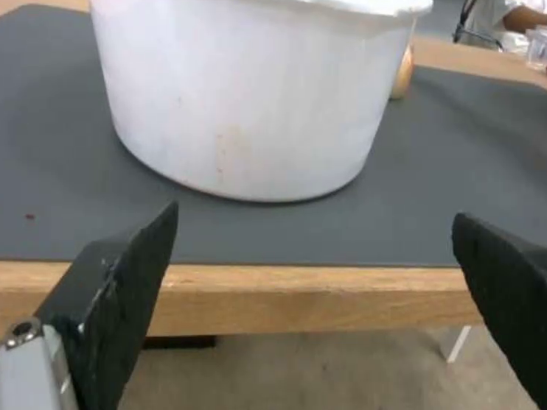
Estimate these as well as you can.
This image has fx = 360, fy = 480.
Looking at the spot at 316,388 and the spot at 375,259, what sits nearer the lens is the spot at 375,259.
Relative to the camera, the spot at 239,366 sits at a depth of 108 centimeters.
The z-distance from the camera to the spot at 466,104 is 46 centimeters.
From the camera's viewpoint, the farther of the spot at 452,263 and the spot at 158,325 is the spot at 452,263.
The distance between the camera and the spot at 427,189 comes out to 28 centimeters.
